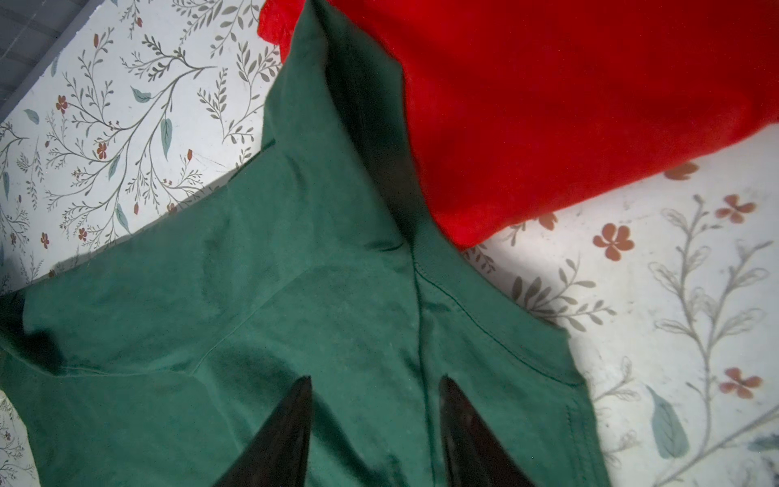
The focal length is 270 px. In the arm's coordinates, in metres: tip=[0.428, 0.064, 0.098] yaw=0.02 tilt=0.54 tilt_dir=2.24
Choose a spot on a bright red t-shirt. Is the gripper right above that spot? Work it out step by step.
Bright red t-shirt: at (568, 104)
Spot straight below the gripper: (414, 324)
Gap right in the picture: about 0.067 m
Gap up in the picture: about 0.098 m
Picture right, in the arm's axes = (cos(yaw), sin(yaw)) = (cos(0.02), sin(0.02)) = (1.000, 0.020)
Picture up, in the arm's axes = (-sin(yaw), cos(yaw)) = (-0.020, 1.000)
Move = gap right * picture right + gap up * picture up = 0.067 * (1.000, 0.020) + 0.098 * (-0.020, 1.000) = (0.065, 0.099) m
Target = tip + move = (0.428, 0.064) + (0.065, 0.099) = (0.493, 0.163) m
Distance to move = sqrt(0.065^2 + 0.099^2) = 0.118 m
Lined up (within 0.02 m)? 0.118 >= 0.02, so no
